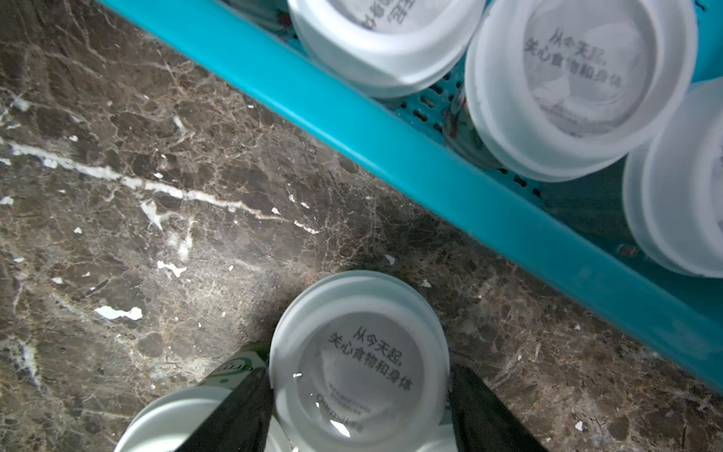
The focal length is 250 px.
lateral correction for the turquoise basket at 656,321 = right
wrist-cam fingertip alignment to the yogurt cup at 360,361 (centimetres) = 0.0 to the right, 0.4 up
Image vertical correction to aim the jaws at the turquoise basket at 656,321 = up
